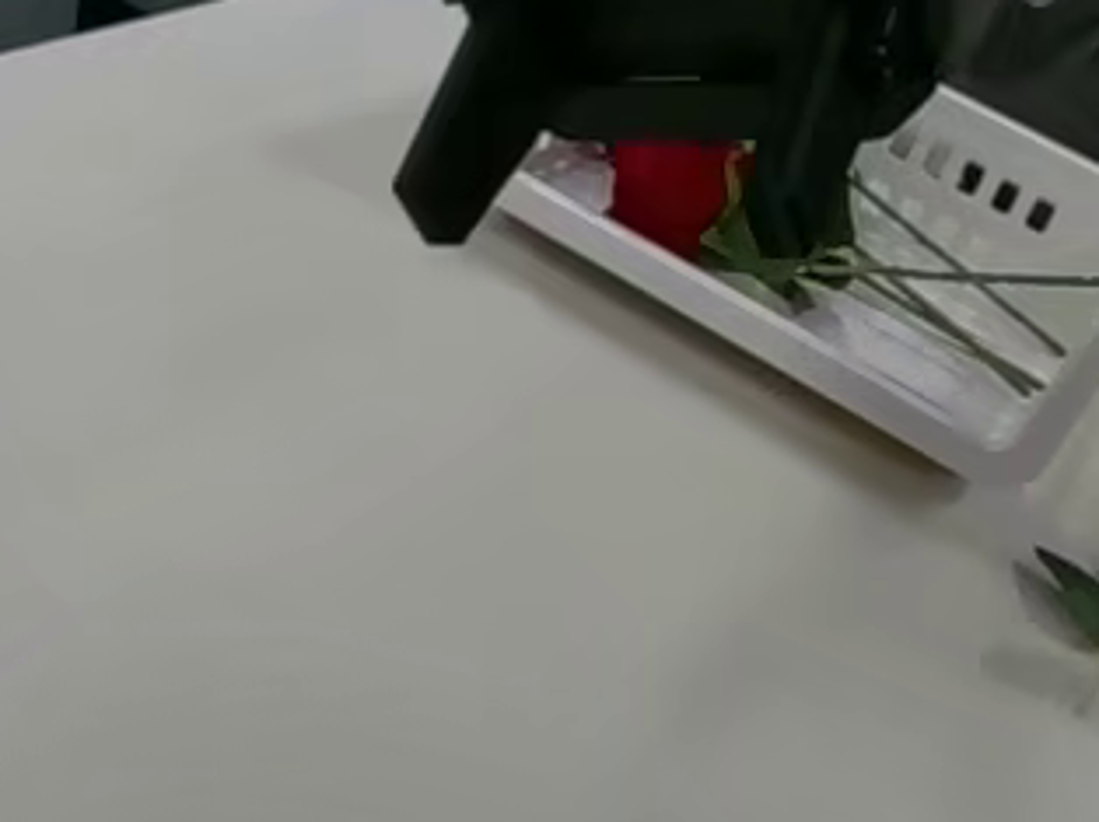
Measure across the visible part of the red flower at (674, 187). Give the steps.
Actual size ≈ 6.6 cm
Endpoints: (609, 160), (722, 207)
Size in the image = √((722 - 609)² + (207 - 160)²) = 122 px
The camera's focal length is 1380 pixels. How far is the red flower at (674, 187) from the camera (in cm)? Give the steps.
Distance = focal length × actual size / size in the image = 1380 × 6.6 / 122 = 74.7 cm
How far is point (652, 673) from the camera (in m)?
0.509
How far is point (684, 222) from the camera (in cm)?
72.6
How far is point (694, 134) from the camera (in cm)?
34.4
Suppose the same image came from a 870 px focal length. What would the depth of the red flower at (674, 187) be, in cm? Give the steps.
Distance = focal length × actual size / size in the image = 870 × 6.6 / 122 = 47.1 cm
